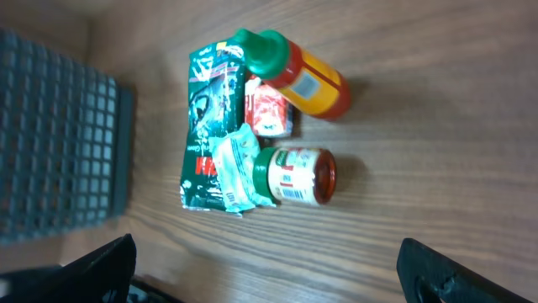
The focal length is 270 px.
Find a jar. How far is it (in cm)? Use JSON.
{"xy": [294, 172], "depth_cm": 29.8}
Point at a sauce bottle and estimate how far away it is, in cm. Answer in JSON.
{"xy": [308, 82], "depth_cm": 26.0}
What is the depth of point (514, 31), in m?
0.26
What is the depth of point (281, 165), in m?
0.31
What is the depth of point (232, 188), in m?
0.39
